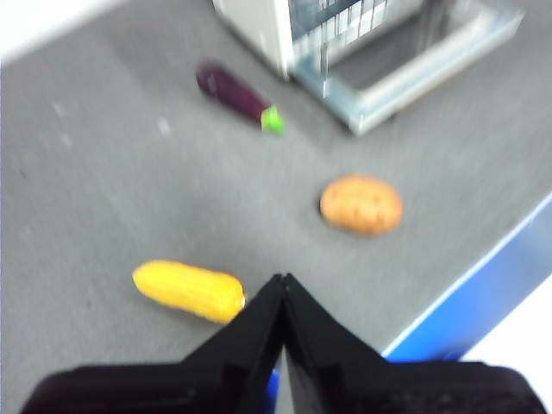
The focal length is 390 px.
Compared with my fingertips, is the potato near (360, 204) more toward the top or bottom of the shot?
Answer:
Top
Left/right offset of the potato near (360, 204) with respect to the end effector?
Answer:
8.6 centimeters to the right
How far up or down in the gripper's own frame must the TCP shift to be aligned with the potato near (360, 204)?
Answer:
7.8 centimeters down
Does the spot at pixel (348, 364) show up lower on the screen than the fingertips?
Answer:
Yes
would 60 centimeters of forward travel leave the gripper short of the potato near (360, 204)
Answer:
No
